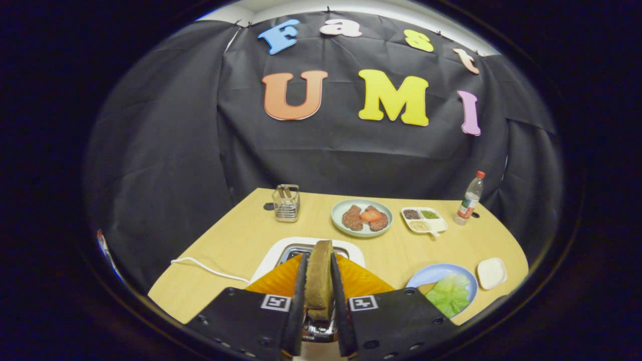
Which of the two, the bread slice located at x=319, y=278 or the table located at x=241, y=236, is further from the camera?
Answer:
The table.
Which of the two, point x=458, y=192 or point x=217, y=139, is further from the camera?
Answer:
Point x=458, y=192.
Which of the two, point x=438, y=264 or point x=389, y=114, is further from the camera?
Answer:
Point x=389, y=114.
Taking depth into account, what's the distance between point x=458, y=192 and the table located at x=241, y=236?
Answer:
Approx. 112.5 cm.
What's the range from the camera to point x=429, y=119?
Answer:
Approx. 62.4 cm.
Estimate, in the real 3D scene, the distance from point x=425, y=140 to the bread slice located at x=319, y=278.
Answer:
Approx. 82.7 cm.
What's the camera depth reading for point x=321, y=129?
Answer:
Approx. 69.2 cm.
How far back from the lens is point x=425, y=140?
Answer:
Approx. 66.5 cm.
